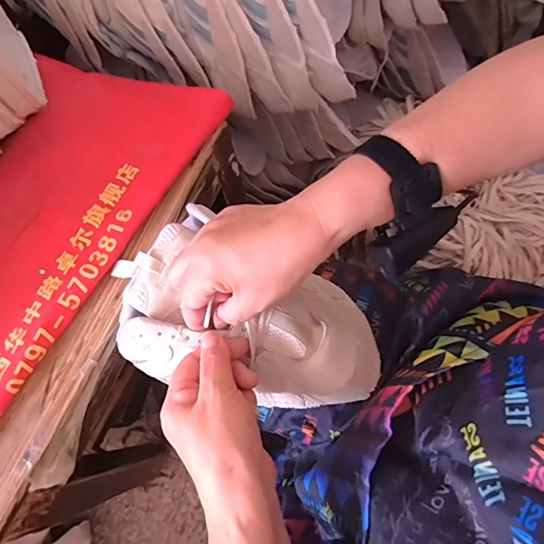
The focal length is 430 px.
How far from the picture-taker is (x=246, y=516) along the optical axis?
257mm

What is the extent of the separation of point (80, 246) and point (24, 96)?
0.496ft

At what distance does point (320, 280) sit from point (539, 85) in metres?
0.231

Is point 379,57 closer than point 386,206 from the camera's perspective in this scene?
No

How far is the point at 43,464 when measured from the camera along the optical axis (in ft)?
1.175

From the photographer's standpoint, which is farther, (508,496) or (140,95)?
(140,95)

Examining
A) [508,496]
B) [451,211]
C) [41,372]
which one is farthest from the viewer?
[41,372]

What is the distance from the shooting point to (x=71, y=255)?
398 mm

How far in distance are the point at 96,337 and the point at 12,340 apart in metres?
0.071

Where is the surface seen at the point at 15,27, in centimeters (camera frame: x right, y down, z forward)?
(-29.4, -28.0, 48.9)

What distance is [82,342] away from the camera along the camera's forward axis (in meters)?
0.381

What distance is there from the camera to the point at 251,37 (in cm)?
47.8

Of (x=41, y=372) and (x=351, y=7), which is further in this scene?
(x=351, y=7)

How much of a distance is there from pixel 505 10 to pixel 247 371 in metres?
0.786

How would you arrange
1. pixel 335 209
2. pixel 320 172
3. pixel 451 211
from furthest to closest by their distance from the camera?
pixel 320 172
pixel 451 211
pixel 335 209

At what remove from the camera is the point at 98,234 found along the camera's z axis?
400 millimetres

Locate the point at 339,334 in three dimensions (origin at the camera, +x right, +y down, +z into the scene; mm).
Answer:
(57, 52, 355)

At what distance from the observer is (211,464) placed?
26.9 cm

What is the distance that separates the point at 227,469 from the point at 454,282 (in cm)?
27.3

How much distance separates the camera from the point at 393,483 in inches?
10.81

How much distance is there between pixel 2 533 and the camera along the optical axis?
34.4cm

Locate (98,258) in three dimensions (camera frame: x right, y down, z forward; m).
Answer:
(-0.160, -0.013, 0.391)

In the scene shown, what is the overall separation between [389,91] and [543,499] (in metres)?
0.912
